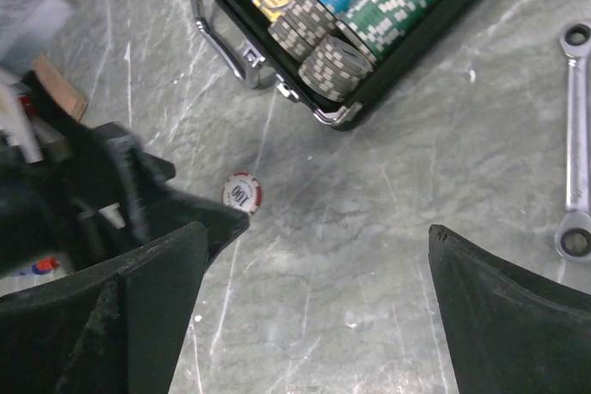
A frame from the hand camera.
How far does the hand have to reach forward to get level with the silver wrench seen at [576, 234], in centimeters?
3
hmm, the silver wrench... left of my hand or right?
right
